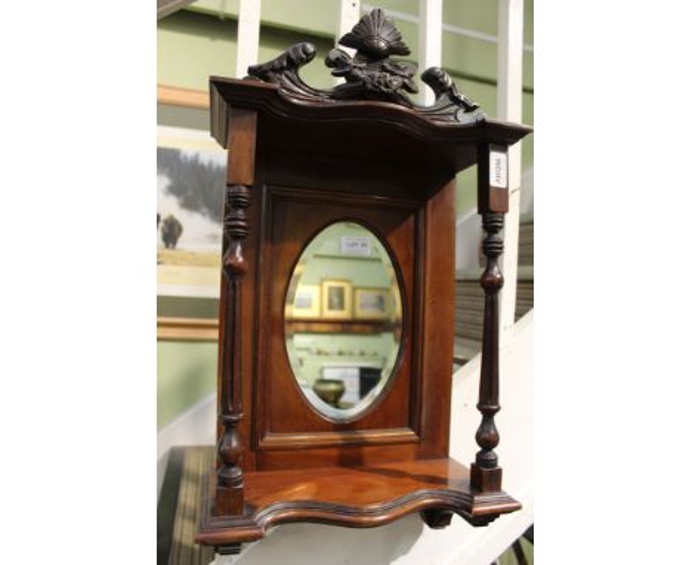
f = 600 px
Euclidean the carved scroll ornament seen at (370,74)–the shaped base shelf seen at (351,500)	491 millimeters.
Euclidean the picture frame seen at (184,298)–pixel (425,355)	611 millimeters.
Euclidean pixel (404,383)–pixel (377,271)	156 millimeters.
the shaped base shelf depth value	687 millimeters.
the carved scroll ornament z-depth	699 millimeters.
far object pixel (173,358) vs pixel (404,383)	Pixel (173,358).
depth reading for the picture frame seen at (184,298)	1233 millimeters.
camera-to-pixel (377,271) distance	814 millimeters.
